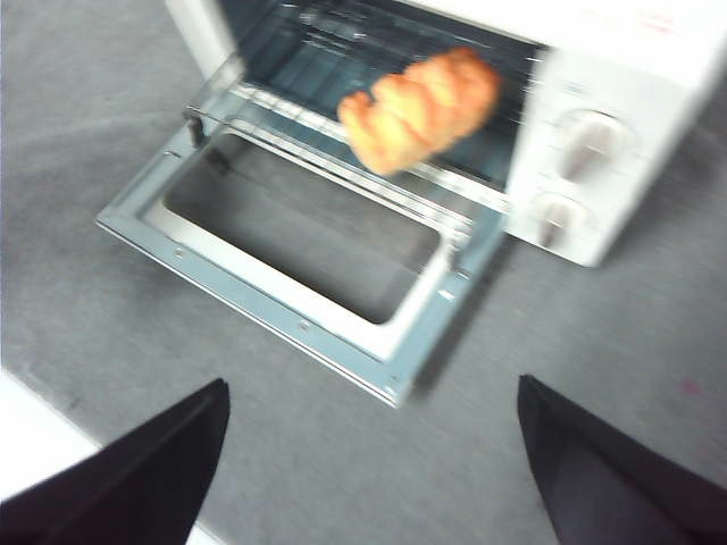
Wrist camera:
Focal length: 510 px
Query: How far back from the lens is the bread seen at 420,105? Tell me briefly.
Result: About 13.3 inches from the camera.
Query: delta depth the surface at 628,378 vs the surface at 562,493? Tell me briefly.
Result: 10.4 inches, approximately.
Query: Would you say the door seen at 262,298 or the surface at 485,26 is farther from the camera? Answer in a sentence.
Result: That would be the door seen at 262,298.
